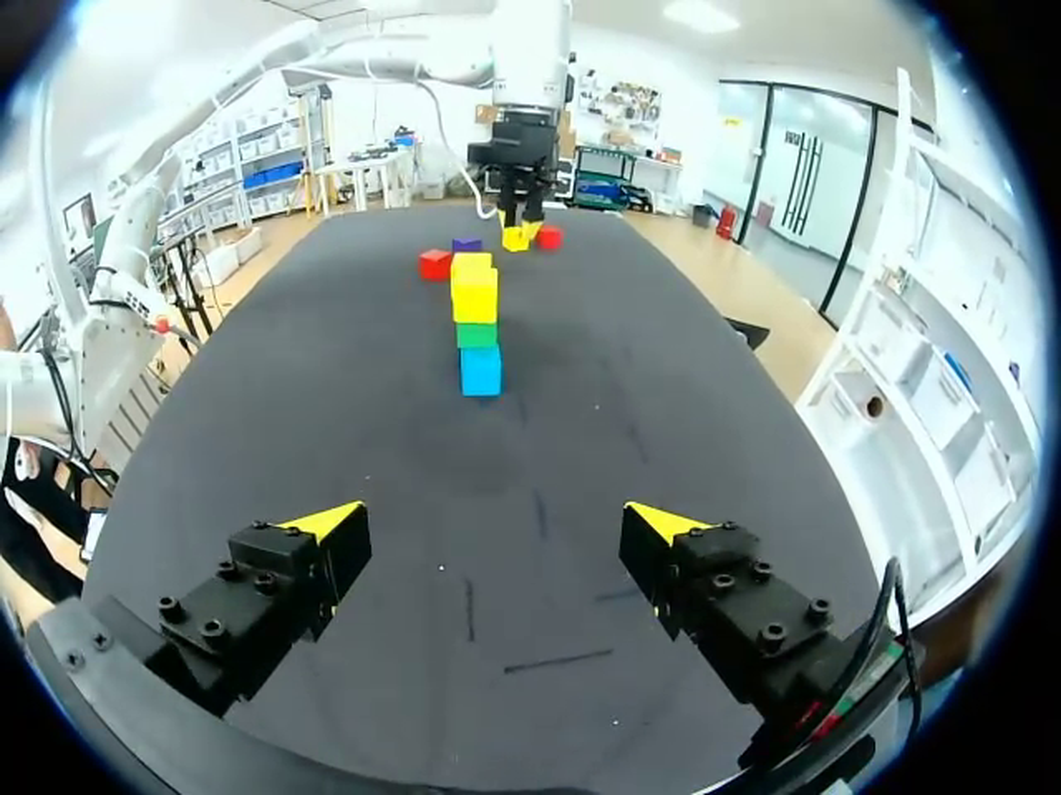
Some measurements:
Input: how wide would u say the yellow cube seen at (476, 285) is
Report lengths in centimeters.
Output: Around 3.1 cm across.
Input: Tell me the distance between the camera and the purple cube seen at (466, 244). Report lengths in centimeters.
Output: Roughly 44.9 cm.
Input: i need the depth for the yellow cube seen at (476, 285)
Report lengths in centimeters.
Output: The yellow cube seen at (476, 285) sits about 22.9 cm away.
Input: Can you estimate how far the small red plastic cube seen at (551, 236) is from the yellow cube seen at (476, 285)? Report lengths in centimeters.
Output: Looks like 33.6 cm.
